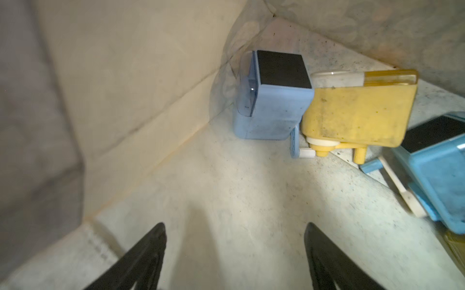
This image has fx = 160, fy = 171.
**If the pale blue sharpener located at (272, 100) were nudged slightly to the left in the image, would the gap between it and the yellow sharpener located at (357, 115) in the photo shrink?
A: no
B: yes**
A

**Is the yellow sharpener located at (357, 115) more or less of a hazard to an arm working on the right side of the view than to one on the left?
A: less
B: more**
B

